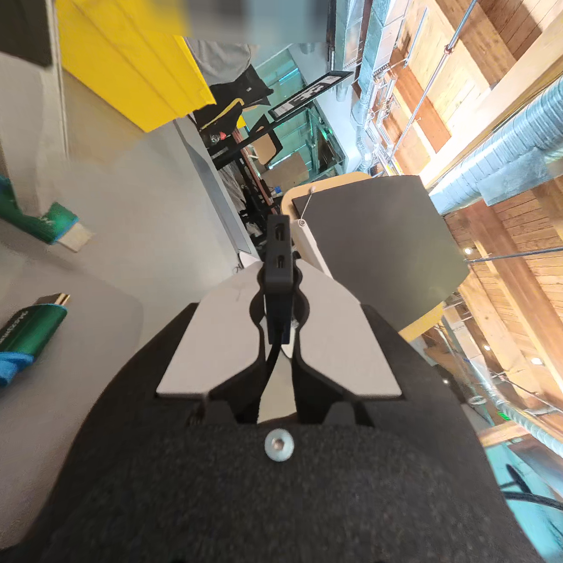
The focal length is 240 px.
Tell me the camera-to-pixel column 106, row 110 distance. In camera coordinates, pixel column 106, row 110 has a depth of 255 mm.
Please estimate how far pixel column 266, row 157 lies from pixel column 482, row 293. From pixel column 266, row 157 to pixel column 482, row 293 it is 4811 mm.
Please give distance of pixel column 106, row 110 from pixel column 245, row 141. Taking depth into account, pixel column 106, row 110 and pixel column 245, row 141 are 861 mm apart.
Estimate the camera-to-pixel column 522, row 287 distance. The camera sees pixel column 522, row 287 at a depth of 3420 mm.
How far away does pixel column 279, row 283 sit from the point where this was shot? The range from the camera to pixel column 279, row 283 is 107 mm.
